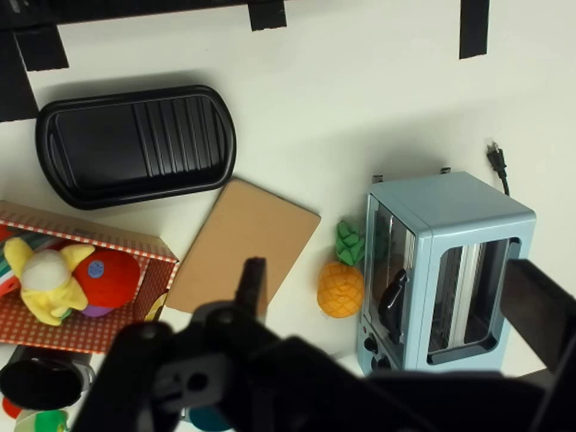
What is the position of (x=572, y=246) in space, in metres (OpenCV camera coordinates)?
(0.637, 0.069, 0.972)

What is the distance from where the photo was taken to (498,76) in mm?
737

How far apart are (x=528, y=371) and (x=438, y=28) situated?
924mm

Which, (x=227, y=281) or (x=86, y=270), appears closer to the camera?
(x=86, y=270)

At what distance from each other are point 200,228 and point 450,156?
17.94 inches

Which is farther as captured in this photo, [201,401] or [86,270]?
[86,270]

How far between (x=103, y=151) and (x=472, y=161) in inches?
24.50

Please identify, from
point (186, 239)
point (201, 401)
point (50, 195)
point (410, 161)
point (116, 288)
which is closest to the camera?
point (201, 401)

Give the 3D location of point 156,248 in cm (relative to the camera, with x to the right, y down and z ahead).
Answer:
(-18.7, 4.7, 63.3)

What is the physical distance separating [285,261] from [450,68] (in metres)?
0.422

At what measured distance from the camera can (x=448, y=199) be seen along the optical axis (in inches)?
26.18

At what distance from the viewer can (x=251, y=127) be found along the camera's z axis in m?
0.667

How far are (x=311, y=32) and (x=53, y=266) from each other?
45.9 cm

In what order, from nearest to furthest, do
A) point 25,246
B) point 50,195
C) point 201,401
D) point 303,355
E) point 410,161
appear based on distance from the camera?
1. point 303,355
2. point 201,401
3. point 25,246
4. point 50,195
5. point 410,161

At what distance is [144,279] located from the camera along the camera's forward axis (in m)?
0.712

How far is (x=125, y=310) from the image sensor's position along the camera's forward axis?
71.8cm

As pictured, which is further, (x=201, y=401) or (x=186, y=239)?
(x=186, y=239)

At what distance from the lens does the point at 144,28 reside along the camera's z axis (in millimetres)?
577

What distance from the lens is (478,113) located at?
75.8cm

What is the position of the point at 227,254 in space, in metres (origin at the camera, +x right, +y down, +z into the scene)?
(-0.101, 0.064, 0.738)

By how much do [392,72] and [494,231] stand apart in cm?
28.8

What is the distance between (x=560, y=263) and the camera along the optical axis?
98.7 cm

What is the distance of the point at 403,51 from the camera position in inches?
26.63
